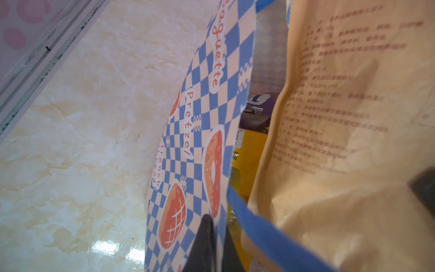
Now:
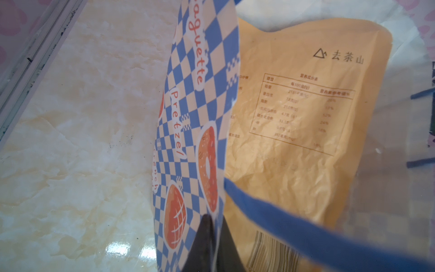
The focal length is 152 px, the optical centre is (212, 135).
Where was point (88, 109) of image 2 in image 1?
[99, 103]
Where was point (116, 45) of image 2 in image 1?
[133, 45]
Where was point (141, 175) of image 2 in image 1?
[144, 175]
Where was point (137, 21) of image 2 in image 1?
[156, 25]
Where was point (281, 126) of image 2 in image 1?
moved
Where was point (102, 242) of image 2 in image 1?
[97, 238]
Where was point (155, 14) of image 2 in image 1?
[174, 20]
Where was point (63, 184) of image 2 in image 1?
[65, 174]
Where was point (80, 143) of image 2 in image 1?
[87, 135]
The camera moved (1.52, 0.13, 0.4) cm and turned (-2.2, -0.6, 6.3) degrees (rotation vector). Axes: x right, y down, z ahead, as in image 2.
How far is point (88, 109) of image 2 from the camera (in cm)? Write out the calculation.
Same point in image 1: (99, 103)
Lens distortion: small
Corrected for the turn = (99, 103) rotated by (2.2, 0.6, -6.3) degrees = (98, 110)
Parallax in x = 98 - 88 = 10 px
Pixels from centre = 98 - 212 = -114 px
Depth = (focal length * move right - pixels from centre * move ahead) / parallax = (152 * 1.52 - (-114) * 0.4) / 10 = (231.04 - (-45.6)) / 10 = 276.64 / 10 = 27.7 cm
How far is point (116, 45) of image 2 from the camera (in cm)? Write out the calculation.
Same point in image 1: (133, 45)
Lens distortion: small, but non-square pixels can throw off triangulation
Depth: about 31.7 cm
